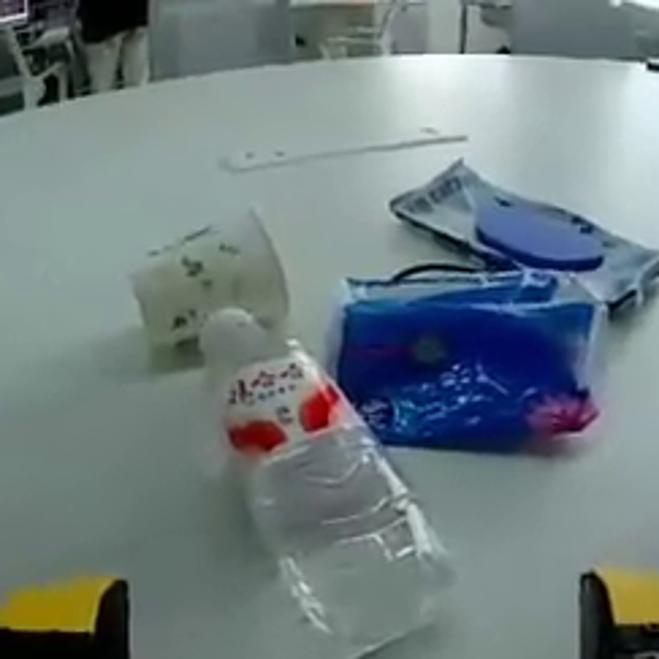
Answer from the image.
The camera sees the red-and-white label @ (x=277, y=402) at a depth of 21.6 centimetres.
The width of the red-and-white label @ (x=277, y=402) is 4.4 centimetres.
